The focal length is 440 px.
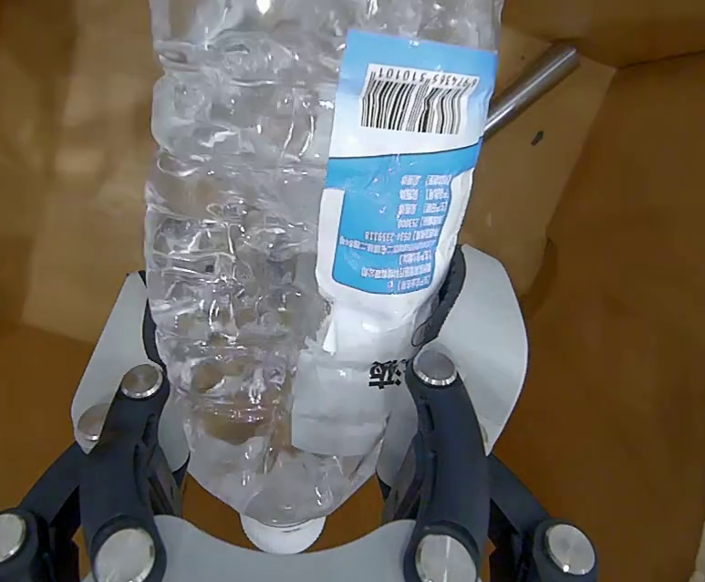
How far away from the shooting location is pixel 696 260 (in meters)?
0.163

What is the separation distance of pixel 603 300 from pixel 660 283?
1.11 inches

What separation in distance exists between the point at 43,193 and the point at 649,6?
0.268m

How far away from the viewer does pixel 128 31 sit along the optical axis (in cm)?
17.9

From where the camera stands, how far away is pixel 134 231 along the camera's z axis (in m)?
0.214

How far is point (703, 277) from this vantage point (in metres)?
0.159

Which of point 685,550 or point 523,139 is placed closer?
point 685,550

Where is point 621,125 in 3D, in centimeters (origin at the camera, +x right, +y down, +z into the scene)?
(12.4, -7.7, 20.6)

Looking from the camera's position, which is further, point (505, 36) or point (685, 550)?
point (505, 36)

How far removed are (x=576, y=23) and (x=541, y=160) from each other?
0.067 meters

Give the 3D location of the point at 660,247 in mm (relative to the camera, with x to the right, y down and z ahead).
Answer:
(120, -17, 178)

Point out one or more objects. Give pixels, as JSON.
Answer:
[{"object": "bottle", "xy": [292, 67]}]

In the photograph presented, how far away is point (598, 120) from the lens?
8.69 inches

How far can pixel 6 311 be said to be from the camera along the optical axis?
8.55 inches

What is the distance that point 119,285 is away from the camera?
22.2 centimetres

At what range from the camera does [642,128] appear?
195 mm

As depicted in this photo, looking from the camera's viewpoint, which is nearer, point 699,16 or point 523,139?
point 699,16

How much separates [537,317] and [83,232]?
241 millimetres
